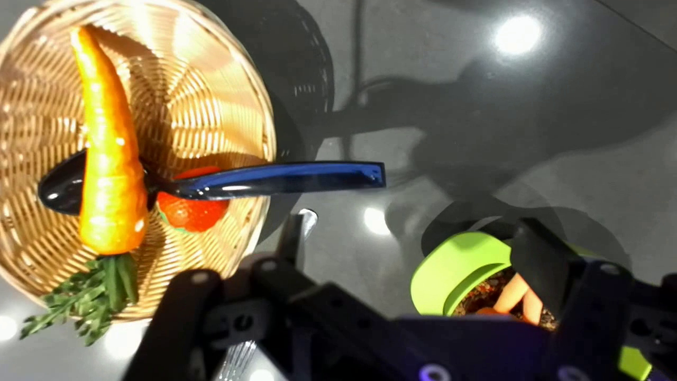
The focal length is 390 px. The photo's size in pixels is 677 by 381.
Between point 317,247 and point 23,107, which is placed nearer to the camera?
point 23,107

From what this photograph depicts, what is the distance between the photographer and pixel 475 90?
348mm

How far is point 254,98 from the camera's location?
0.225 metres

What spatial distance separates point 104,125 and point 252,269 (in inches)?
6.15

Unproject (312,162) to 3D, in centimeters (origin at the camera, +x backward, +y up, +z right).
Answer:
(-21.7, 1.6, -1.6)

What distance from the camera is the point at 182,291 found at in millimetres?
101

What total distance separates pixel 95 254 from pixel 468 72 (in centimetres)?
33.5

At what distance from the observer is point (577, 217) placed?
39.2 cm

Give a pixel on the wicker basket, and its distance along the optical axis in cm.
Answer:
[227, 122], 26.7 cm

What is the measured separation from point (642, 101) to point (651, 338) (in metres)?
0.331

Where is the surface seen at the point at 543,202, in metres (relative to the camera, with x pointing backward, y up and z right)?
(-0.386, -0.011, 0.203)

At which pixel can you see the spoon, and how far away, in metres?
(296,179), 0.218 metres

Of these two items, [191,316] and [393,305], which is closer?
[191,316]

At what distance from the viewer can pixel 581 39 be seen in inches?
13.27

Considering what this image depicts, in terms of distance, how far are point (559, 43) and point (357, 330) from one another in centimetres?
35.4

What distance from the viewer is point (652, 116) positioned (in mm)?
361

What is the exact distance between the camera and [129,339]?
422 mm

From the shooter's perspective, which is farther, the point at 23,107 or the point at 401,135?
the point at 401,135

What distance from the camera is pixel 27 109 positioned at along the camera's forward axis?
0.227 metres
